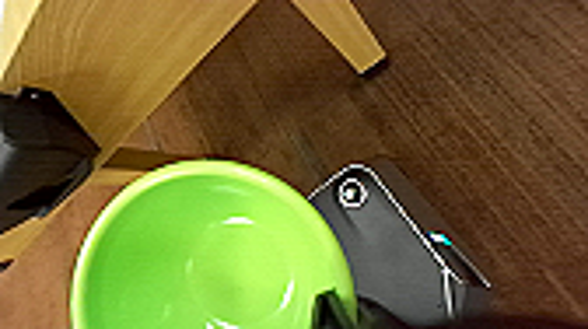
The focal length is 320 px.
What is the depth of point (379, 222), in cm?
56.9
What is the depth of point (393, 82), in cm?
85.6
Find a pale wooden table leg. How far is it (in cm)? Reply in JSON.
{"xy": [334, 15], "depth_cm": 61.3}
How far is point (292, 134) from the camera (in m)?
1.023
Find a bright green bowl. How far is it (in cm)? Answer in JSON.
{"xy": [211, 253], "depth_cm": 16.3}
